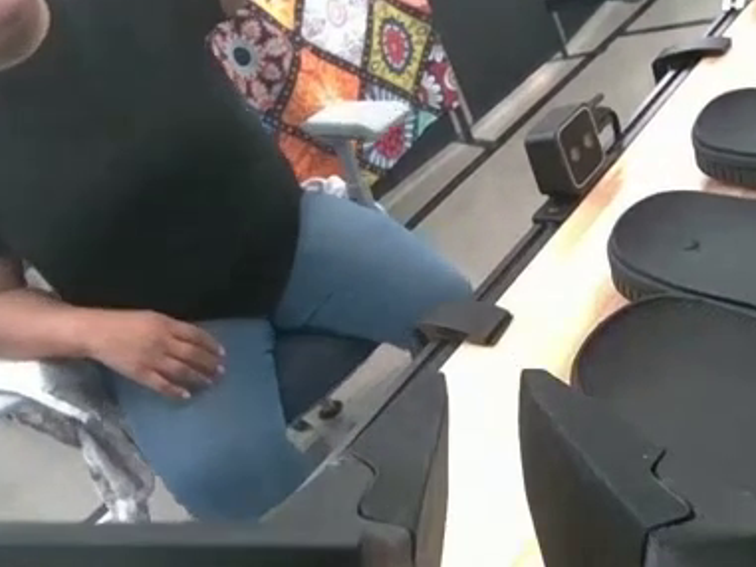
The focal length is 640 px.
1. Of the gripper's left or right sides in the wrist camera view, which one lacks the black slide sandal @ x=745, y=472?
left
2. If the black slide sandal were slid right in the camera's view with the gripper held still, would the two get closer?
no
